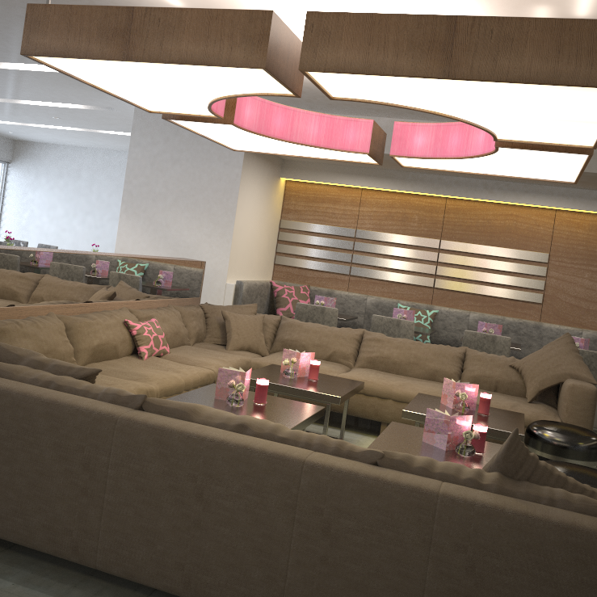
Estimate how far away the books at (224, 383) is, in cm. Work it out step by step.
Endpoints: (215, 384), (249, 384)
Real size ≈ 17.5 cm
Size in pixels = 249 - 215 = 34 px
Focal length ≈ 710 px
Depth = focal length × real size / size in pixels = 710 × 17.5 / 34 = 365.4 cm
